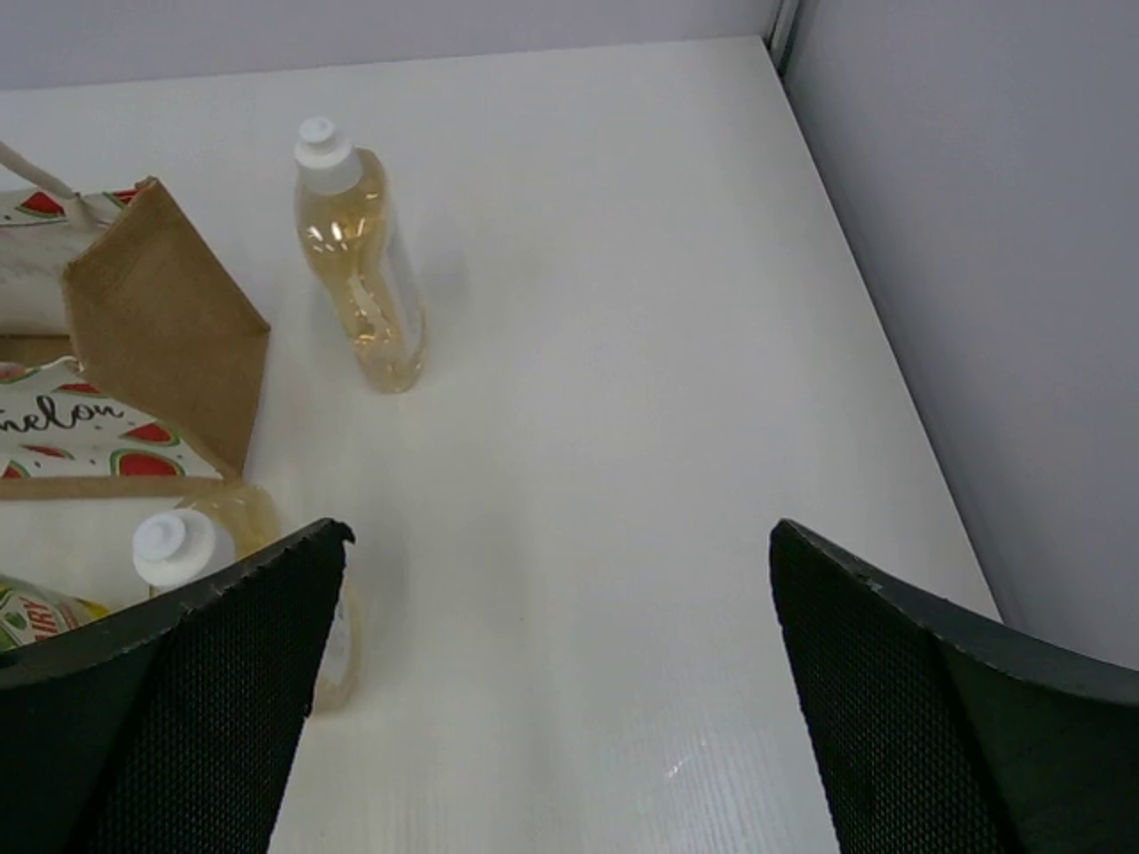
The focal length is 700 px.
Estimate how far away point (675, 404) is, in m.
0.492
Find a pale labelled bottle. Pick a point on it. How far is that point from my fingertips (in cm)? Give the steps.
Where the fingertips would meet: pixel (551, 527), depth: about 14.9 cm
Pale labelled bottle: pixel (346, 214), depth: about 36.8 cm
Ahead = object depth - fingertip depth = 36.8 - 14.9 = 21.9 cm
Right of the fingertips: about -11.5 cm
Down from the fingertips: about -13.6 cm
Total distance = sqrt(ahead^2 + right^2 + down^2) = sqrt(21.9^2 + (-11.5)^2 + (-13.6)^2) = 28.2 cm
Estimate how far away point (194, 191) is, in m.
0.581
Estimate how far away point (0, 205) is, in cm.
38.3
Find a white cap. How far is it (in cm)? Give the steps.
Location: (330, 164)
Edge pixels: (299, 168), (349, 144)
Size in pixels = sqrt((349 - 299)^2 + (168 - 144)^2) = 55 px
Physical size: about 2.8 cm
Distance = focal length * physical size / size in pixels = 700 * 2.8 / 55 = 35.6 cm
